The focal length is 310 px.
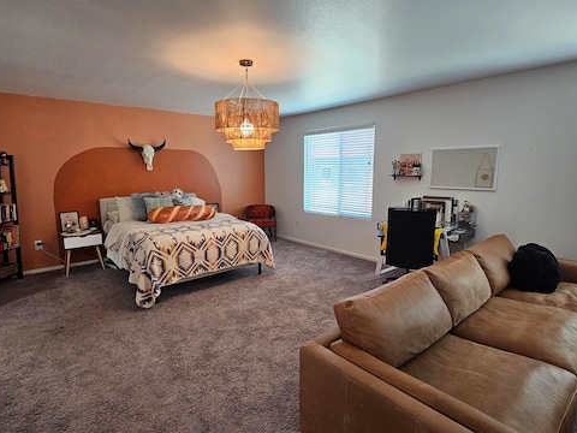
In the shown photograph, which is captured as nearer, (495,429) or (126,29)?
(495,429)

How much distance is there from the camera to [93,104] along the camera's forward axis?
454 centimetres

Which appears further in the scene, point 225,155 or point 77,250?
point 225,155

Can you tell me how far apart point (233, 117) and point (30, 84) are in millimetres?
2663

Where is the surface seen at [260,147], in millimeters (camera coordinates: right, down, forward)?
(-297, -706, 3180)

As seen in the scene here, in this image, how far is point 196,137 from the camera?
5627 millimetres

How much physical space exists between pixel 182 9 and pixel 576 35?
9.48ft

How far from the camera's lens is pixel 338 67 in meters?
3.12

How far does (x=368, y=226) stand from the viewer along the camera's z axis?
495 cm

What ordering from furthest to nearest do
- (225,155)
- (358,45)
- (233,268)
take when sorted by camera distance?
(225,155) → (233,268) → (358,45)

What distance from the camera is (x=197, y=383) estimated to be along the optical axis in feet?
7.00

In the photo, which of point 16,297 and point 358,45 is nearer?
point 358,45

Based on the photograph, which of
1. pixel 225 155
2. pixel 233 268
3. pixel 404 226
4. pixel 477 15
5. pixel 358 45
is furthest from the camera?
pixel 225 155

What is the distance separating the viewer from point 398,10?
1.99 m

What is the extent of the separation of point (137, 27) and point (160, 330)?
2.46m

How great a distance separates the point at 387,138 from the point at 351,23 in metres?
2.62

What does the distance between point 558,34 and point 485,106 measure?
1250mm

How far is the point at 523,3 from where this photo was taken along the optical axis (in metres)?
1.95

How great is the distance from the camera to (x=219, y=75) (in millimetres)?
3257

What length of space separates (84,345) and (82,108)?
3.53m

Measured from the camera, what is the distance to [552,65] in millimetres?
3187

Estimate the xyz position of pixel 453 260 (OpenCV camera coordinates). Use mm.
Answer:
(1213, 324, 2359)

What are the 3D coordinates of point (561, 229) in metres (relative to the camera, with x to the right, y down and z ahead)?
(2.77, 0.13, 3.29)
